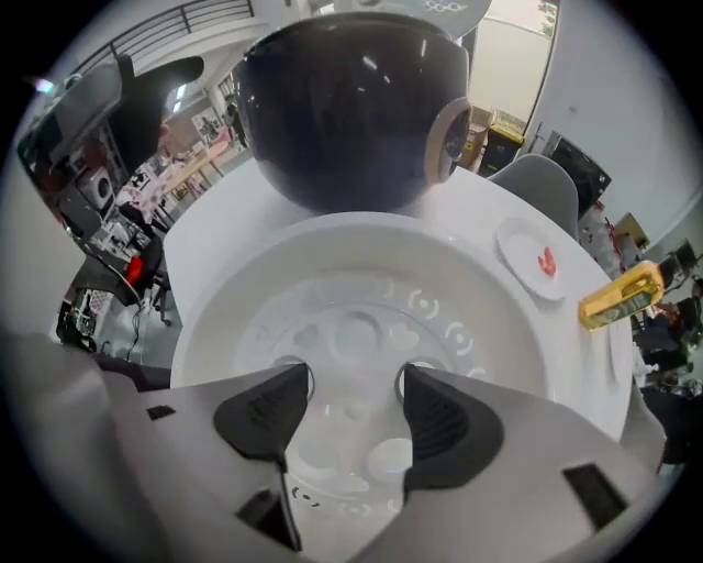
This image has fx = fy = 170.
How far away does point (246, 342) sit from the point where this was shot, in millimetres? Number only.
96

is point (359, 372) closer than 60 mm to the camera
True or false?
false

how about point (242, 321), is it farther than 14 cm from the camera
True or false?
false

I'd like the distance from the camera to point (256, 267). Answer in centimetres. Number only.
9.2

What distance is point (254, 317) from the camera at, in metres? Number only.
0.098

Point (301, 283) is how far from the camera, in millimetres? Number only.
103

